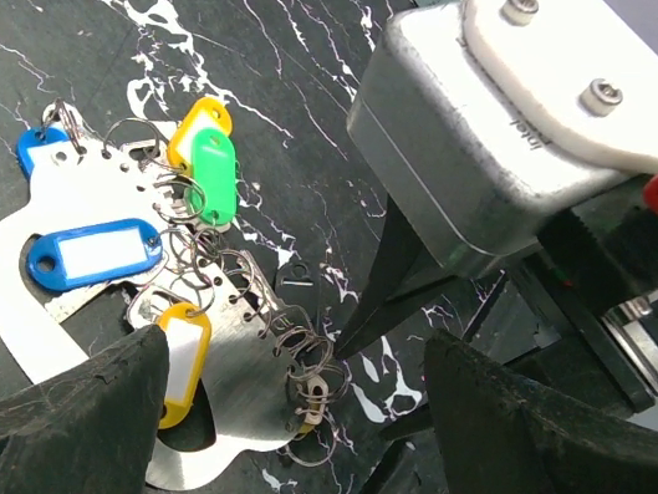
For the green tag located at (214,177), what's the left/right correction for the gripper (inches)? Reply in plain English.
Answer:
The lateral shift required before the jaws line up with the green tag located at (214,177) is 1.5 in to the left.
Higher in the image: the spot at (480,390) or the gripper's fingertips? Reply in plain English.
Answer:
The gripper's fingertips are higher in the image.
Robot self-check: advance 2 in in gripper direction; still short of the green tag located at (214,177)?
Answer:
yep
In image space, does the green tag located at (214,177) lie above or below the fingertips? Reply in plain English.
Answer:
In the image, the green tag located at (214,177) is above the fingertips.
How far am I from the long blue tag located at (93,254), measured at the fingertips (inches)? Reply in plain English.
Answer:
The long blue tag located at (93,254) lies roughly 3.7 in from the fingertips.
